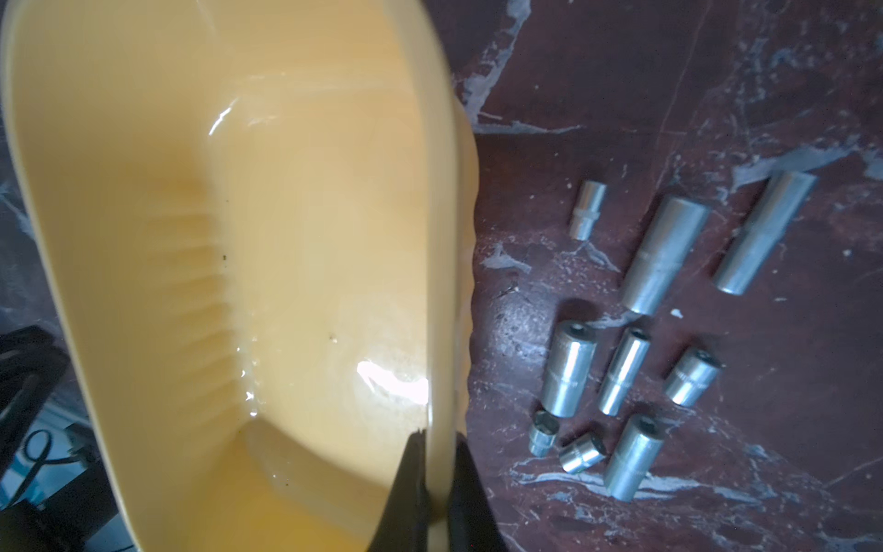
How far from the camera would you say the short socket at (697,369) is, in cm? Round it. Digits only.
15
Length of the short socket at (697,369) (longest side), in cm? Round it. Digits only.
3
